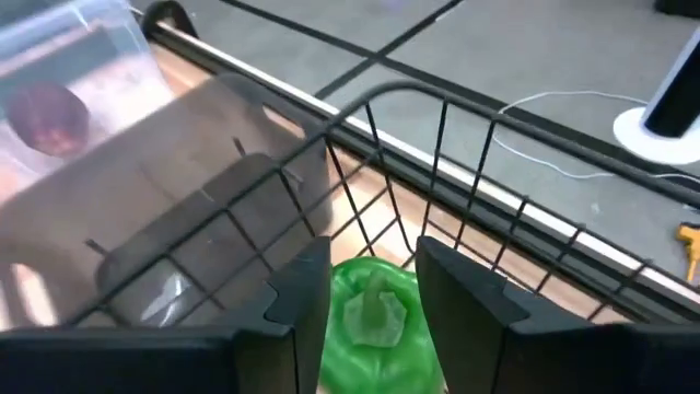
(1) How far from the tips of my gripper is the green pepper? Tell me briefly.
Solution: Something like 6.2 cm.
